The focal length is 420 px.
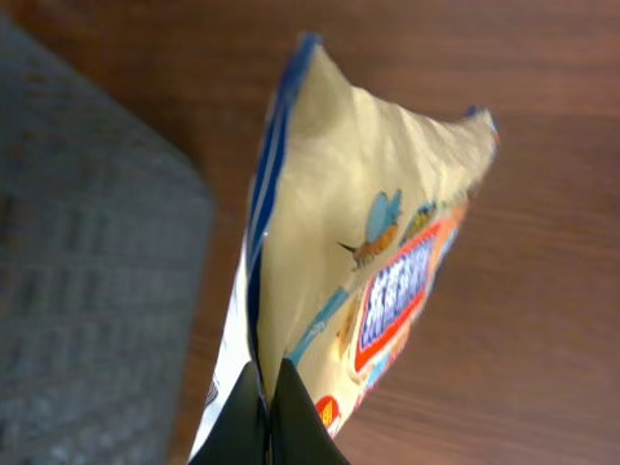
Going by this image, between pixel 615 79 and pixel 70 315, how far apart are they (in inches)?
16.58

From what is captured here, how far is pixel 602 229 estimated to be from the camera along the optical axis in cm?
32.1

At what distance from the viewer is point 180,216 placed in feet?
1.264

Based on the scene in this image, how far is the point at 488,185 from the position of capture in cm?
34.4

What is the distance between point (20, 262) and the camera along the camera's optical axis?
0.711ft

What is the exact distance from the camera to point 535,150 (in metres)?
0.338

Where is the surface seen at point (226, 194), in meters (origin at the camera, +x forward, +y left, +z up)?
(0.404, 0.082, 0.037)

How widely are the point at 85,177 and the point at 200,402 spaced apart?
0.239 m

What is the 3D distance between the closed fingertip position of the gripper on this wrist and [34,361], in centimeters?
20.8

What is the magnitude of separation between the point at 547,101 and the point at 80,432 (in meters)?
0.423

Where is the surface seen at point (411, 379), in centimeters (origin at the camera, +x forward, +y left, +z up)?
(34.3, -8.0, -11.8)

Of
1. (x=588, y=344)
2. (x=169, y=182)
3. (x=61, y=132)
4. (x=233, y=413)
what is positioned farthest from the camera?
(x=169, y=182)

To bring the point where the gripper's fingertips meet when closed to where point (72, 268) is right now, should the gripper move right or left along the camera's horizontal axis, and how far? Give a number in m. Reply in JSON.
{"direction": "left", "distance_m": 0.142}

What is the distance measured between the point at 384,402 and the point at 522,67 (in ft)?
0.953

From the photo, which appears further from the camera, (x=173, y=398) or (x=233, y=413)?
(x=173, y=398)

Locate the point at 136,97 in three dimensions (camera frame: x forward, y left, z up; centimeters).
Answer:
(44.7, 19.2, 14.9)

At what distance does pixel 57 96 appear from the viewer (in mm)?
242

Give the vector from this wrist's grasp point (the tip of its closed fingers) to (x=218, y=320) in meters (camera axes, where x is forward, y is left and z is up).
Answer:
(0.299, 0.078, -0.050)

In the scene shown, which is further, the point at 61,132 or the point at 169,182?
the point at 169,182

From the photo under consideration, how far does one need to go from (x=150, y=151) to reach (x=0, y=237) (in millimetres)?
152

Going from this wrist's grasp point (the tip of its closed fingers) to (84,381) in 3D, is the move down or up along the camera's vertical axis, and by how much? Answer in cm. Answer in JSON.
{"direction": "down", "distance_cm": 6.9}

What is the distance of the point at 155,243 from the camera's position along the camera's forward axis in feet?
1.136

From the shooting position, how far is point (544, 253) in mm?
329

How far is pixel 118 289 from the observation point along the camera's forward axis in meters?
0.299

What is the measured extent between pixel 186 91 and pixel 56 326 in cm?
27.9

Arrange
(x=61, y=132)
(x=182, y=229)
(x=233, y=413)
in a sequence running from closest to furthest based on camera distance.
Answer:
(x=233, y=413)
(x=61, y=132)
(x=182, y=229)

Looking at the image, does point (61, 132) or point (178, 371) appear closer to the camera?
point (61, 132)
